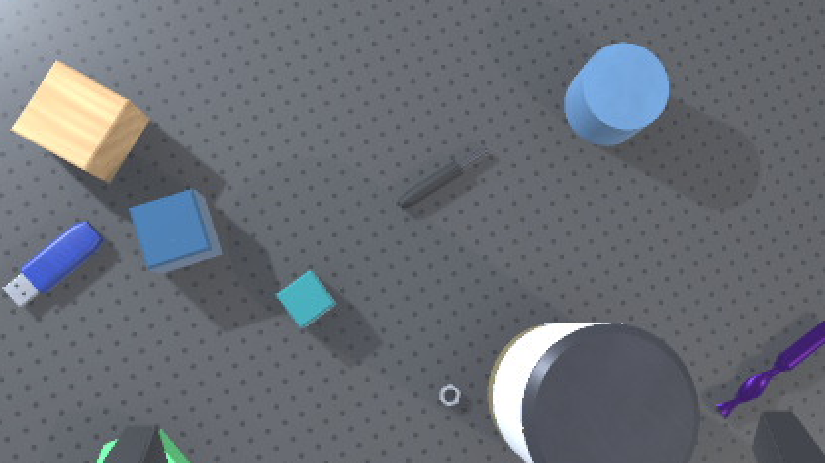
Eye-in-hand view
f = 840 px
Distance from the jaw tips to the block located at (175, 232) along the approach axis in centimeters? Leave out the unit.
23.6
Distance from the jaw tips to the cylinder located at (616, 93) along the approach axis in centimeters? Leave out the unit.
29.0
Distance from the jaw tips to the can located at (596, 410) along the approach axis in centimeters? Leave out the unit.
13.7
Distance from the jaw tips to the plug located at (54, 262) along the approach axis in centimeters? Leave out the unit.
23.9
